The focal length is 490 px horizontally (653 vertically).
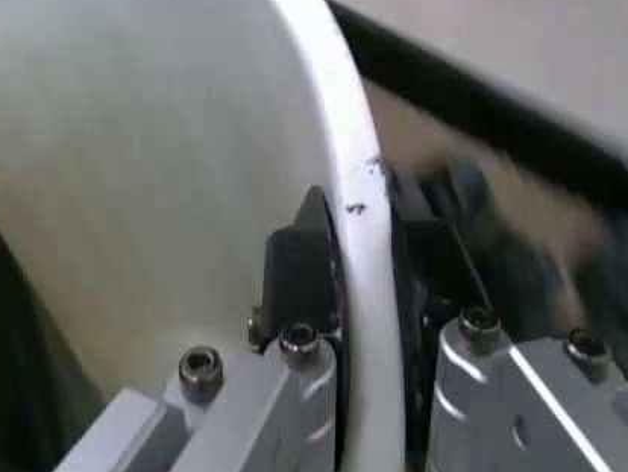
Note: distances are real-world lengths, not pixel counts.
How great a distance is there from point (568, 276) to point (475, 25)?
159 mm

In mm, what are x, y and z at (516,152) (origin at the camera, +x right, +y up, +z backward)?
(173, 54, -427)

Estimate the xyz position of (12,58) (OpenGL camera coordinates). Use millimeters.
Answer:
(-122, 54, -191)

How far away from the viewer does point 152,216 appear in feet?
0.73

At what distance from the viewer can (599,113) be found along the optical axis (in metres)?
0.36

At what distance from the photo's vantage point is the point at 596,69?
1.121 feet

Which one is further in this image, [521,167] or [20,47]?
[521,167]

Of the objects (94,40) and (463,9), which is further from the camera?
(463,9)

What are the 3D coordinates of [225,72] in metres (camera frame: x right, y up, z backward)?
(-0.031, 0.042, -0.166)

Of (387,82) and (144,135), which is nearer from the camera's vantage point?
(144,135)

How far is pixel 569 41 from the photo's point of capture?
341 millimetres

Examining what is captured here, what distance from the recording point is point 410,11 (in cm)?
40.8

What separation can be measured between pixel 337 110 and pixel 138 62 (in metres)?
0.10

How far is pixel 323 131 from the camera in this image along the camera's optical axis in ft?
0.40

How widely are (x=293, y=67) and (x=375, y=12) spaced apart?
321 millimetres

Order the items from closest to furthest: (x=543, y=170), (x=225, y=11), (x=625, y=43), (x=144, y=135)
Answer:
(x=225, y=11), (x=144, y=135), (x=625, y=43), (x=543, y=170)

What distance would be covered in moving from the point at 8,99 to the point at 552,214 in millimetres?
378

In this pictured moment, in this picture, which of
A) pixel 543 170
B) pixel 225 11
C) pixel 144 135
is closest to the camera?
pixel 225 11

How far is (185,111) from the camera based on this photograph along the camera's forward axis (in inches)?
7.35

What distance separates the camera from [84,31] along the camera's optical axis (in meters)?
0.18

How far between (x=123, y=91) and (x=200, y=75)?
0.04 metres

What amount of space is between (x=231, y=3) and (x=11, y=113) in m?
0.11

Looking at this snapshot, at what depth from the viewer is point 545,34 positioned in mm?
348
